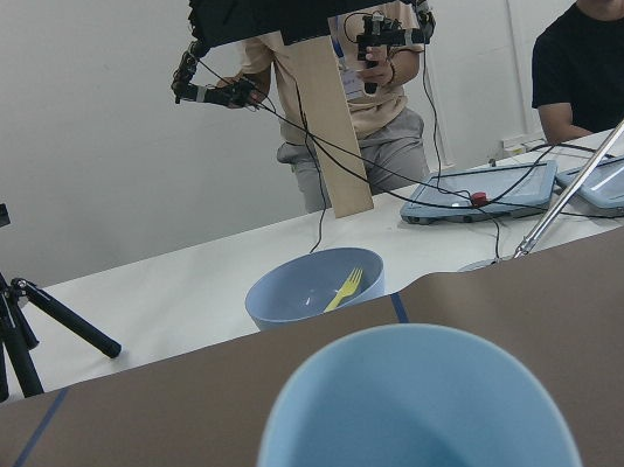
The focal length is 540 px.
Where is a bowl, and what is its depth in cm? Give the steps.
Position in the image: (293, 292)
Endpoints: (246, 304), (383, 264)
Span in pixels = sqrt((383 - 246)**2 + (304 - 264)**2) = 143 px
Real span ~ 19.5 cm
Distance from the camera = focal length * real span / span in pixels = 540 * 19.5 / 143 = 73.6 cm
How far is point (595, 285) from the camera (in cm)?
56.2
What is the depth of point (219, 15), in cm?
107.6
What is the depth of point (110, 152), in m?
2.333
